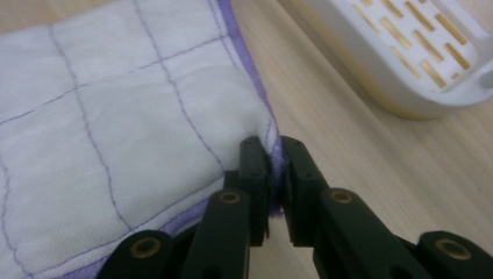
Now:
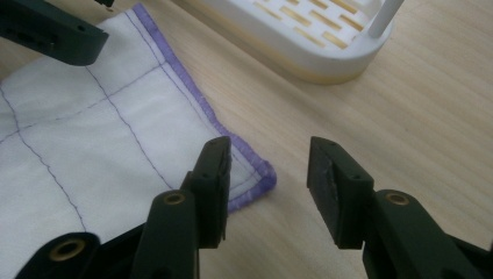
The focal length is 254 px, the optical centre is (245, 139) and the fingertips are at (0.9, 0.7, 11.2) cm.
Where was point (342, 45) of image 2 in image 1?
[440, 83]
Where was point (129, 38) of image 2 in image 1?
[193, 0]
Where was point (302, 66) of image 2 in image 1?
[387, 93]
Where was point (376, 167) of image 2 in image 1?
[434, 221]
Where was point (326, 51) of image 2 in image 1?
[423, 88]
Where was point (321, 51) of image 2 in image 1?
[418, 87]
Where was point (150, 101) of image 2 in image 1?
[203, 72]
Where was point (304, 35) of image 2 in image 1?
[400, 58]
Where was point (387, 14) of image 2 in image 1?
out of view
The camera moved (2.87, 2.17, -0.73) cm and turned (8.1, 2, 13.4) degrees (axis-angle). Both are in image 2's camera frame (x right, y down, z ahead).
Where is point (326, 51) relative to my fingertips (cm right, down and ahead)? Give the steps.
In image 1: (423, 88)
Lens distortion: small
With the camera's turn undone = (423, 88) rotated by (-8.1, -2, -13.4) degrees = (394, 88)
Shift in x = 394 - 326 = 68 px
Pixels from centre = 394 - 245 = 149 px
Depth = (focal length * move right - pixels from centre * move ahead) / shift = (254 * 2.87 - 149 * (-0.73)) / 68 = (728.98 - (-108.77)) / 68 = 837.75 / 68 = 12.3 cm
Right of the camera = (x - centre x) * depth / focal length = (326 - 245) * 12.3 / 254 = 3.9 cm
Down from the camera = (y - centre y) * depth / focal length = (51 - 139) * 12.3 / 254 = -4.3 cm
From the fingertips = (right, down, depth) - fingertips = (3.9, -4.3, 12.3) - (0.9, 0.7, 11.2) = (3.0, -5.0, 1.1) cm
Is that point where the fingertips would close? no
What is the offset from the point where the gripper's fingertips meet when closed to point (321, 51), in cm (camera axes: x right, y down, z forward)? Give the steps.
In image 1: (418, 87)
Lens distortion: small
With the camera's turn undone = (418, 87) rotated by (-8.1, -2, -13.4) degrees = (389, 89)
Shift in x = 389 - 321 = 68 px
Pixels from centre = 389 - 245 = 144 px
Depth = (focal length * move right - pixels from centre * move ahead) / shift = (254 * 2.87 - 144 * (-0.73)) / 68 = (728.98 - (-105.12)) / 68 = 834.1 / 68 = 12.3 cm
Right of the camera = (x - centre x) * depth / focal length = (321 - 245) * 12.3 / 254 = 3.7 cm
Down from the camera = (y - centre y) * depth / focal length = (51 - 139) * 12.3 / 254 = -4.3 cm
From the fingertips = (right, down, depth) - fingertips = (3.7, -4.3, 12.3) - (0.9, 0.7, 11.2) = (2.8, -5.0, 1.1) cm
Is that point where the fingertips would close? no
